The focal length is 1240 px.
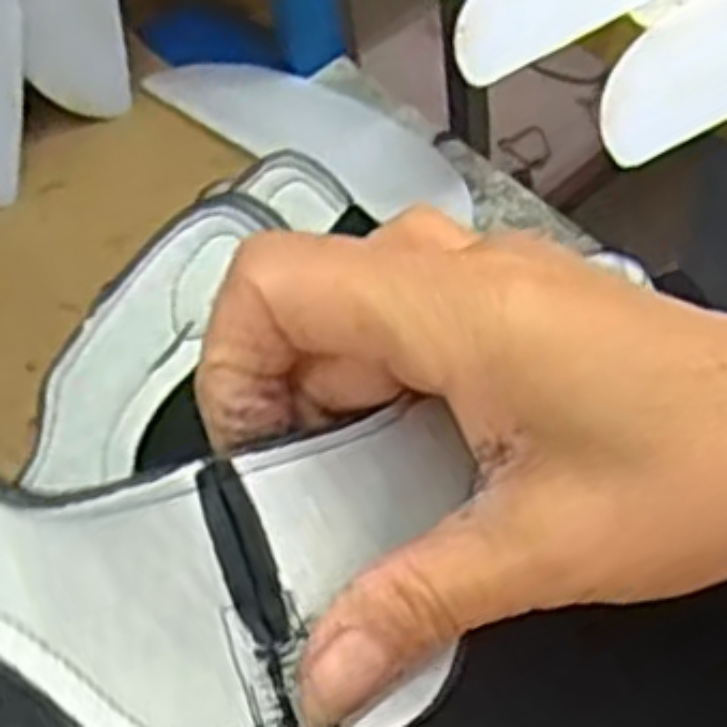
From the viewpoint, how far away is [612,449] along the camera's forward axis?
21.4cm

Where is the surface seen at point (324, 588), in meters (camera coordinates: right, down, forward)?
(-0.007, 0.043, 0.234)

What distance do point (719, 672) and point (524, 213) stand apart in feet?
1.142

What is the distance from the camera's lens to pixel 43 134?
0.668 metres

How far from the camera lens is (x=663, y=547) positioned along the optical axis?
215 millimetres

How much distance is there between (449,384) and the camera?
21.6cm

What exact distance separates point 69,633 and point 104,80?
18.08 inches

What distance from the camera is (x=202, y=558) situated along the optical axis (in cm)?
23.0

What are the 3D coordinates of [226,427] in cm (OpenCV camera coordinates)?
(-2.5, 1.2, 23.1)

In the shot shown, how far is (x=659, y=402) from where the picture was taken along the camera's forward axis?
0.213m

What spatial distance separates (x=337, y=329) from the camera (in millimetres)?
220

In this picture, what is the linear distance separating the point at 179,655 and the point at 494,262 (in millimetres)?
96

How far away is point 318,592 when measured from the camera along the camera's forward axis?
23.3 cm

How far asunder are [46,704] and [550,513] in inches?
4.24

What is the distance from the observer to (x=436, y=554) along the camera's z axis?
227 millimetres

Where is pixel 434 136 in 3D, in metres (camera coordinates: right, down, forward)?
(0.038, -0.117, 0.654)

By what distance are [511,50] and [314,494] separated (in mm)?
387
